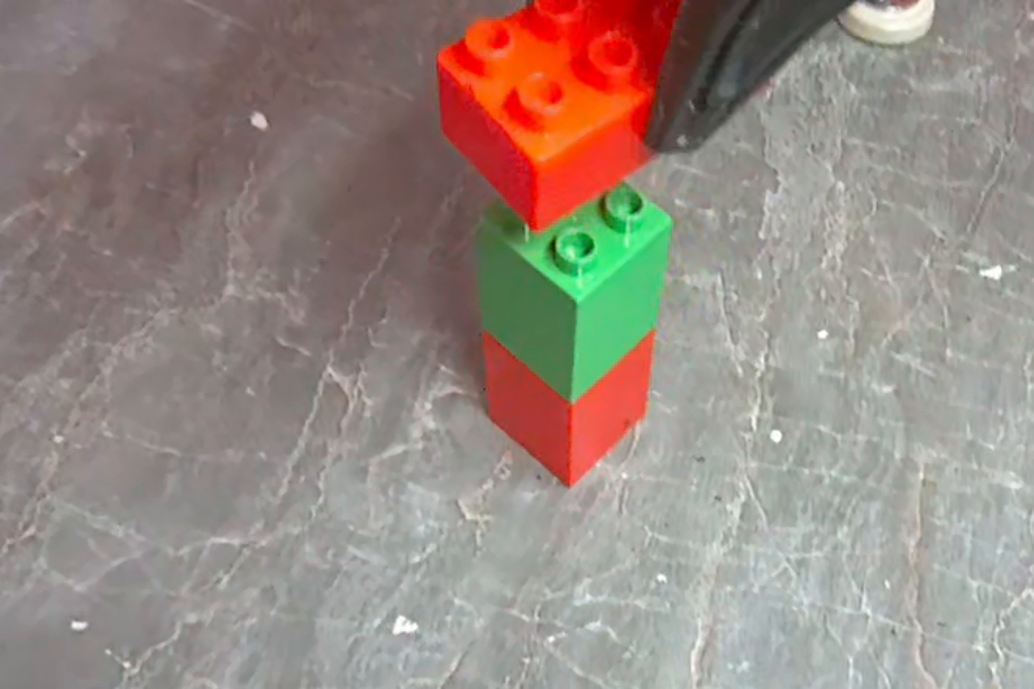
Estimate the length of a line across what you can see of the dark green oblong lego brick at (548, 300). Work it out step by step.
True size ≈ 4.3 cm
Edges: (483, 311), (663, 282)
Size in the image = √((663 − 483)² + (311 − 282)²) = 182 px
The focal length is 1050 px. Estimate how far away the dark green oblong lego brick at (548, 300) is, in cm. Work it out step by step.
Depth = focal length × true size ÷ size in the image = 1050 × 4.3 ÷ 182 = 24.8 cm
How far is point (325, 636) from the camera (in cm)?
26.1
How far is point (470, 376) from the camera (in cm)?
30.4
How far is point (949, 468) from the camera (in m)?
0.294
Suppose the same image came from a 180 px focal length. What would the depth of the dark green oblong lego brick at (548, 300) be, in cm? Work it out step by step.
Depth = focal length × true size ÷ size in the image = 180 × 4.3 ÷ 182 = 4.3 cm
